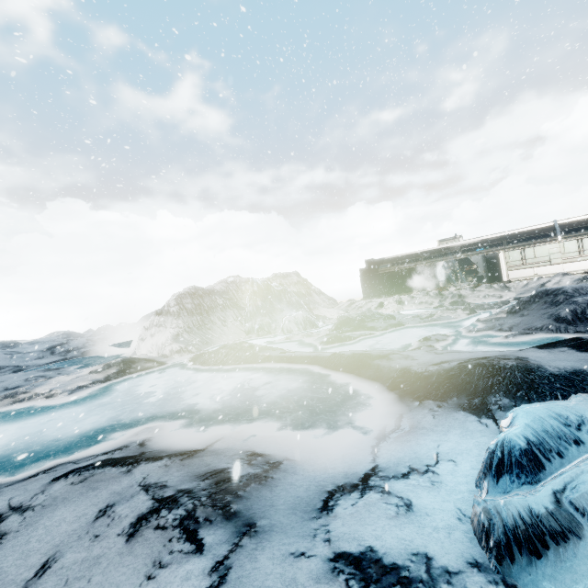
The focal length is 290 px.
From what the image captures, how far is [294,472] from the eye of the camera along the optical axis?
4906 millimetres

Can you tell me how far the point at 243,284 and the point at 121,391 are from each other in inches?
763

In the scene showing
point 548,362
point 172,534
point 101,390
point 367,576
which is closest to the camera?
point 367,576

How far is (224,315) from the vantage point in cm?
2680

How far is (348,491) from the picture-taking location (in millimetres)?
4125

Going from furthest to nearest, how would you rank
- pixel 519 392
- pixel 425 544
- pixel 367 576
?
pixel 519 392
pixel 425 544
pixel 367 576

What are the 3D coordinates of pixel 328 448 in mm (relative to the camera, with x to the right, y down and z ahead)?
(667, 2999, 5695)

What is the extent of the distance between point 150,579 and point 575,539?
13.3ft

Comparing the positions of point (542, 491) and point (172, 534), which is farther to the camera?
point (172, 534)

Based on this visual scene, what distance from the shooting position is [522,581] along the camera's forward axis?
2.57 metres

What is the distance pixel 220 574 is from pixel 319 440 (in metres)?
3.43

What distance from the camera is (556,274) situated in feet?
74.4

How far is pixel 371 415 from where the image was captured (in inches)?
270

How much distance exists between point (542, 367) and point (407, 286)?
26.7m

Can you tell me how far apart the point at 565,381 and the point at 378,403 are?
3.72 metres

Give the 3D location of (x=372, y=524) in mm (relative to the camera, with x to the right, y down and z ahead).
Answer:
(901, 2640, 3373)

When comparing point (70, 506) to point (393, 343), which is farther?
point (393, 343)

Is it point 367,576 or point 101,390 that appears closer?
point 367,576

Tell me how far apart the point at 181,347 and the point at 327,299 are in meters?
18.0

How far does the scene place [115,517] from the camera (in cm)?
405

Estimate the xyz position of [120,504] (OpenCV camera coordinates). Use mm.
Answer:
(-2563, 3121, 4352)

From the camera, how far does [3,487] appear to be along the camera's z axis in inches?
228

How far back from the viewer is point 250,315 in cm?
2659
